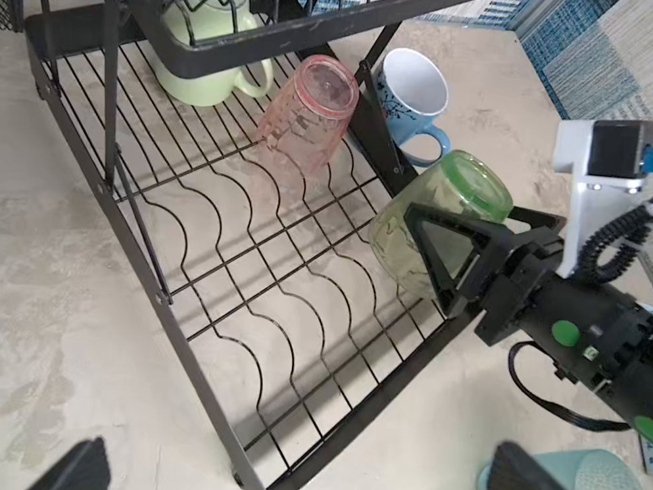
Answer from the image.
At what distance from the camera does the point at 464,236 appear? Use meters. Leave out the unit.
0.310
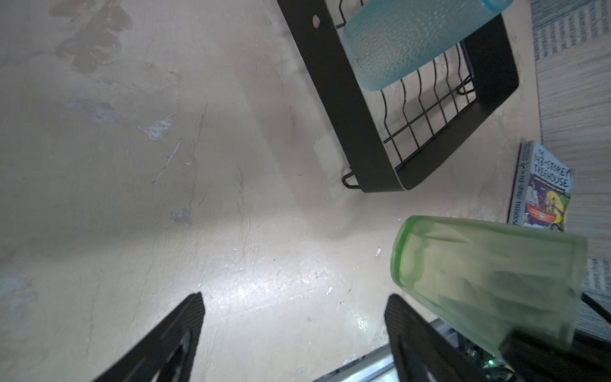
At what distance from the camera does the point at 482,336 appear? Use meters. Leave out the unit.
0.137
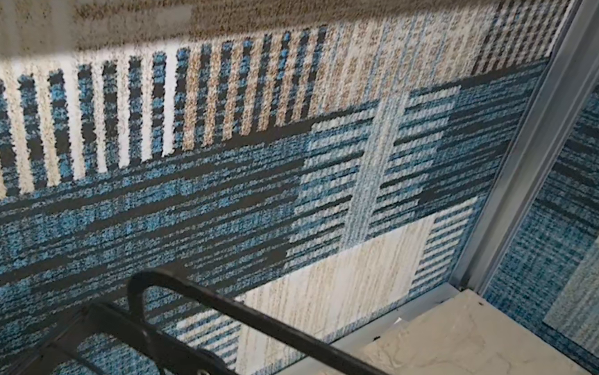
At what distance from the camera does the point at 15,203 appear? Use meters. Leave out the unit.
0.214
